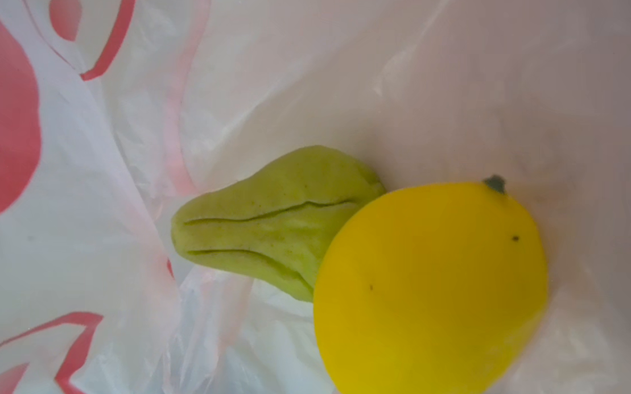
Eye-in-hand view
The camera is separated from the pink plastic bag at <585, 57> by 4 inches.
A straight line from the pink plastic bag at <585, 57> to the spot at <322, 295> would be 4 inches long.
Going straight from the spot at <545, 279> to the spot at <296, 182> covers 4 inches.
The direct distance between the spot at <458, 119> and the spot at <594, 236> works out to 2 inches.
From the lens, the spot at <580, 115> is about 4 inches away.
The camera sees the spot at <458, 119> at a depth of 5 inches.
